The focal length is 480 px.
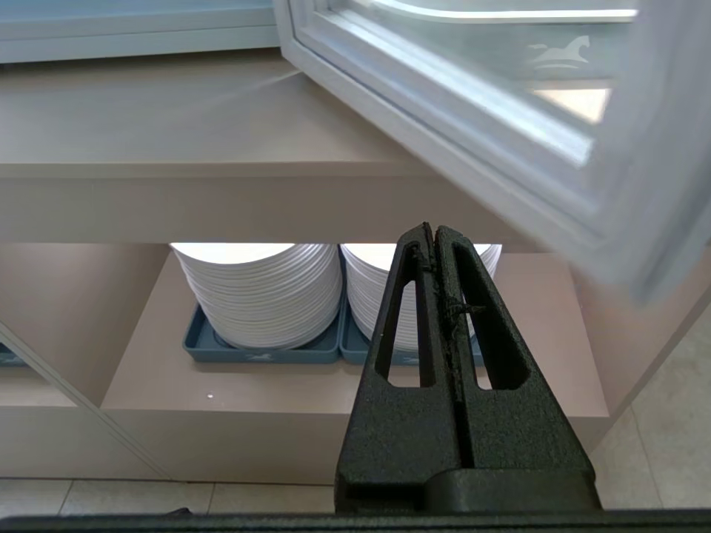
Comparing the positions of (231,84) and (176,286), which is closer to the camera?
(231,84)

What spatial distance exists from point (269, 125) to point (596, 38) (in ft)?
0.968

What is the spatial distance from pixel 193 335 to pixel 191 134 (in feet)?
1.710

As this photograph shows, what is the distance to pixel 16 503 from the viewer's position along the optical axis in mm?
1133

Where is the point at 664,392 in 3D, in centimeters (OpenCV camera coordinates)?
(77.5, 31.7, 114.6)

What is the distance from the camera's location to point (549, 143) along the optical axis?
0.265 meters

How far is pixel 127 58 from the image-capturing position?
517mm

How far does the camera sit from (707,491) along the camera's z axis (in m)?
1.008

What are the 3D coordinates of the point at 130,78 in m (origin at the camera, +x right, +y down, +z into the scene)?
(-0.218, -0.184, 0.487)

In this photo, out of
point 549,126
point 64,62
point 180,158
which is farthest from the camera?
point 64,62

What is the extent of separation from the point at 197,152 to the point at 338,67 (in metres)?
0.133

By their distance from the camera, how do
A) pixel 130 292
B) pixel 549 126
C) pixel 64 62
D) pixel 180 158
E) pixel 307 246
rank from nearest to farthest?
pixel 549 126, pixel 180 158, pixel 64 62, pixel 307 246, pixel 130 292

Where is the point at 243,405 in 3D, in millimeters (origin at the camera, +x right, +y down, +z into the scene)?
(-181, 226, 804)

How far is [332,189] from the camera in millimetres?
402

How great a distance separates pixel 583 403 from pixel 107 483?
41.16 inches

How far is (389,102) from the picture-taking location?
1.174 ft

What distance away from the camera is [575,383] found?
77.2 centimetres

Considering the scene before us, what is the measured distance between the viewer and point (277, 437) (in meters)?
0.868

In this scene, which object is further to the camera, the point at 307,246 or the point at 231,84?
the point at 307,246

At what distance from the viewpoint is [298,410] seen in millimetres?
788

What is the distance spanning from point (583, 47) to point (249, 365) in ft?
2.243

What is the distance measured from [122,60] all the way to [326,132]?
260 millimetres
